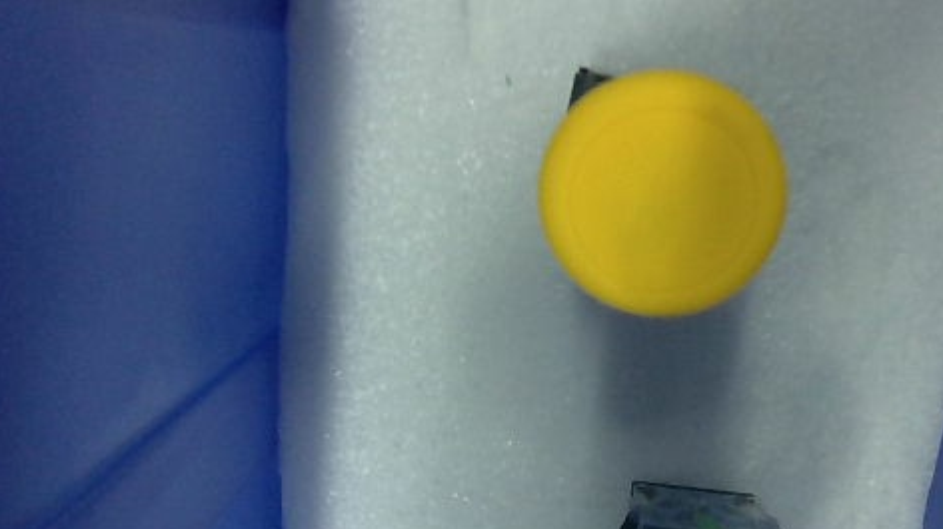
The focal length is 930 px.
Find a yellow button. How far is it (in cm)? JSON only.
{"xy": [662, 182], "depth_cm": 13.9}
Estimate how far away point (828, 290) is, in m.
0.23
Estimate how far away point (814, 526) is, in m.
0.24
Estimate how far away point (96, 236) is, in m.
0.15
